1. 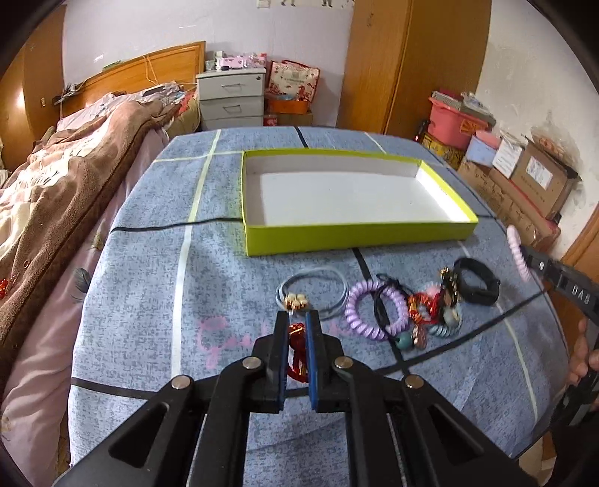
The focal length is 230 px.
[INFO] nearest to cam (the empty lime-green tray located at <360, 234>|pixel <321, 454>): Pixel <321, 454>.
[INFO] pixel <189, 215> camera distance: 21.9 cm.
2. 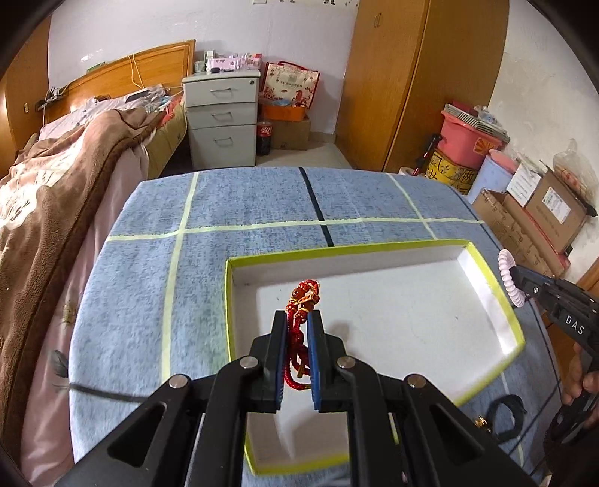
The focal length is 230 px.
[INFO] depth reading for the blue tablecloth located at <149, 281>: 17.8 cm.
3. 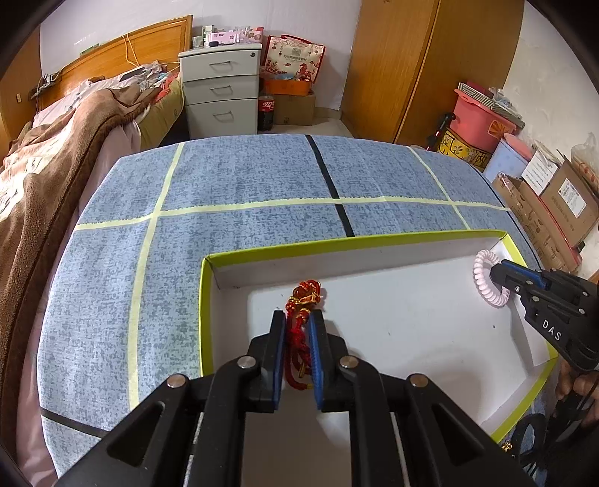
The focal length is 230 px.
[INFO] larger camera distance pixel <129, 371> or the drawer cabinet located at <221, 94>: The drawer cabinet located at <221, 94>.
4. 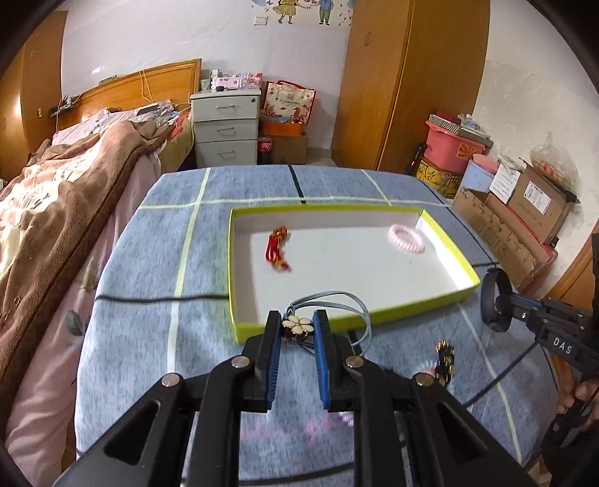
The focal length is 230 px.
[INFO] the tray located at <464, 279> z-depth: 23.5 cm.
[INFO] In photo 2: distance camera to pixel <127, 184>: 47.2 cm.
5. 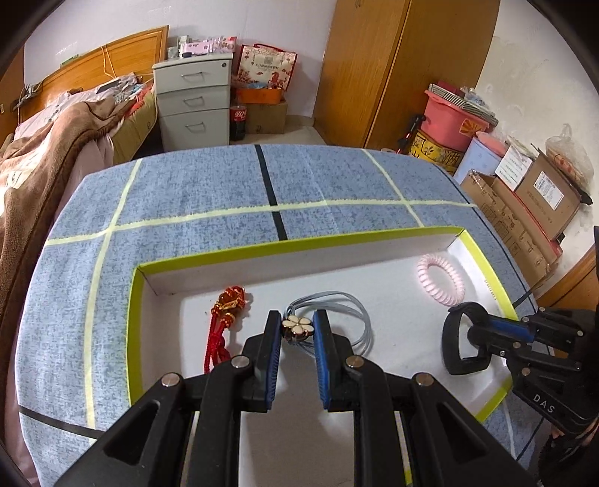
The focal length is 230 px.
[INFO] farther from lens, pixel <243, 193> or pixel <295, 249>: Pixel <243, 193>.
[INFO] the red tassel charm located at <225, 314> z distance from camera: 12.9 cm.
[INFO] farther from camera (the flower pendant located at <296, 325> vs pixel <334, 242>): Pixel <334, 242>.
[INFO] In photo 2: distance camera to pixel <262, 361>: 7.6 cm.
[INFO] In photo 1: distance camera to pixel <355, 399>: 6.0 cm.
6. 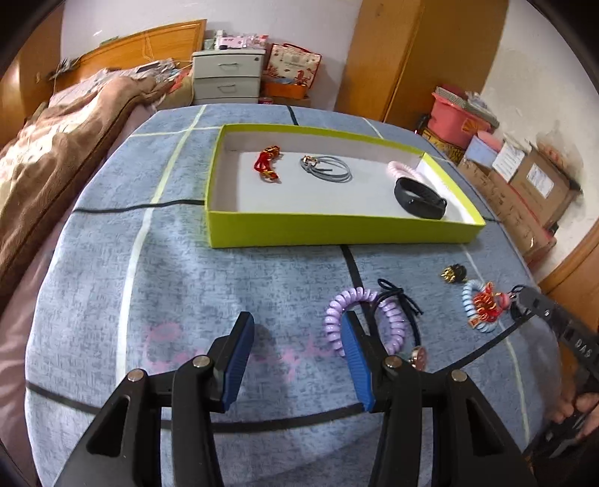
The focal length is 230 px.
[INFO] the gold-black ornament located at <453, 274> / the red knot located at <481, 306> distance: 4.0 cm.
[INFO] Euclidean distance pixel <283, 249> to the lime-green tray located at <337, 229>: 4.0 cm.
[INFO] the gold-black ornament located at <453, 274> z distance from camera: 17.0 cm.
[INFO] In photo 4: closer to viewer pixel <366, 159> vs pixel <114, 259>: Pixel <114, 259>.
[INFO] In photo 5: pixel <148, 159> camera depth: 22.3 cm.
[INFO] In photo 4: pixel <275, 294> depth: 21.2 cm.
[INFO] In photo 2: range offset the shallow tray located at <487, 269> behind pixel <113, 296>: 3.9 cm.
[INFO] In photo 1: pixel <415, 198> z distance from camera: 28.3 cm.
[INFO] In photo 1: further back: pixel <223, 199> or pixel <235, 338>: Pixel <223, 199>.
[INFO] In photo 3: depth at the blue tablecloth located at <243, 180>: 19.6 cm.
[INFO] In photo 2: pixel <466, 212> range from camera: 32.7 cm.
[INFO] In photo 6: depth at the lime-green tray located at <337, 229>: 15.5 cm.
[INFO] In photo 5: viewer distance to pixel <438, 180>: 29.9 cm.
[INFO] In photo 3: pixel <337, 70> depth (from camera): 118.2 cm.
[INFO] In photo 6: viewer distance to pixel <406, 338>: 13.5 cm.
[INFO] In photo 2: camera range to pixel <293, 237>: 23.5 cm.
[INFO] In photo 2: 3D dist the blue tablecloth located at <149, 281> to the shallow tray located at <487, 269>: 35.5 cm.
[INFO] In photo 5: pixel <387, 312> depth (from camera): 15.1 cm.
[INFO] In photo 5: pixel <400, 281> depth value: 17.0 cm.
